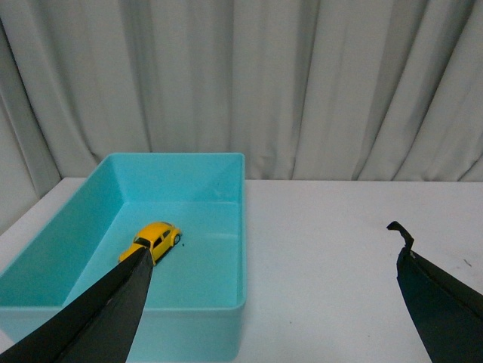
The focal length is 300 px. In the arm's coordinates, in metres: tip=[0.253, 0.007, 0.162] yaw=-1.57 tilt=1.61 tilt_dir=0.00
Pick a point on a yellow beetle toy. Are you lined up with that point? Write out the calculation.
Yellow beetle toy: pixel (155, 239)
Spot straight below the gripper: below the picture
Offset right in the picture: about -0.122 m
Offset up in the picture: about 0.253 m
Picture right, in the arm's axes = (cos(yaw), sin(yaw)) = (cos(-1.57), sin(-1.57)) = (0.001, -1.000)
Picture up, in the arm's axes = (-sin(yaw), cos(yaw)) = (1.000, 0.001)
Move = offset right * picture right + offset up * picture up = -0.122 * (0.001, -1.000) + 0.253 * (1.000, 0.001) = (0.253, 0.122) m
Target = tip + move = (0.253, 0.007) + (0.253, 0.122) = (0.506, 0.129) m
Distance to move = sqrt(0.253^2 + 0.122^2) = 0.281 m
Lined up (within 0.02 m)? 0.281 >= 0.02, so no
